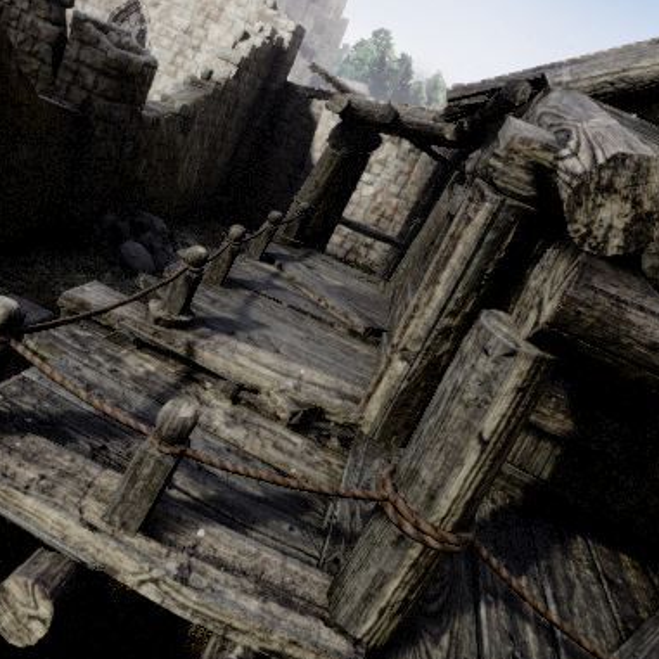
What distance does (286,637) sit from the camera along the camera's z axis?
8.97 feet

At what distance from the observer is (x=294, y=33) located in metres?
18.9

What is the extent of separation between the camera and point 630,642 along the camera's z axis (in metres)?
3.76

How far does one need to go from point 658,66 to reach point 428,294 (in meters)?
2.49

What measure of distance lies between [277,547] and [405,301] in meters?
2.91

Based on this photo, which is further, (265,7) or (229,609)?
(265,7)

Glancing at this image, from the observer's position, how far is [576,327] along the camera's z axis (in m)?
2.42

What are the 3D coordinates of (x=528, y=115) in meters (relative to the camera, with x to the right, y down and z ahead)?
(1.62, -1.76, 4.40)

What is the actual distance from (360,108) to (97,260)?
695 centimetres

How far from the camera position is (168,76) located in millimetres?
20223

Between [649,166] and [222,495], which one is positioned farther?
[222,495]

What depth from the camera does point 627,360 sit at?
2.44 meters

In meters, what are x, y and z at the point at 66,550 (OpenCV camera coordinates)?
(-1.27, 1.05, 2.77)

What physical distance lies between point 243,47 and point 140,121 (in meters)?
6.06

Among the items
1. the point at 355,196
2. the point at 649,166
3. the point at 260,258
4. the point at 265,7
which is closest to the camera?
the point at 649,166

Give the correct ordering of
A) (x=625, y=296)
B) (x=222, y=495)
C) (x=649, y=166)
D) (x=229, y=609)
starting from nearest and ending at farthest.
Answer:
(x=649, y=166), (x=625, y=296), (x=229, y=609), (x=222, y=495)

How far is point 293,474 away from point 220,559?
4.25 ft

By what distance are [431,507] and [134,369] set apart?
2845 mm

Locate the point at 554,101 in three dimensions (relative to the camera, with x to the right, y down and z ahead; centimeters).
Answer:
(157, -160, 375)

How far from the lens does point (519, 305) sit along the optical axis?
9.33 ft

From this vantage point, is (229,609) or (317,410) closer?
(229,609)

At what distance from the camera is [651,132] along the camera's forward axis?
13.5ft

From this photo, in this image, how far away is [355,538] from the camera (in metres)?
3.63
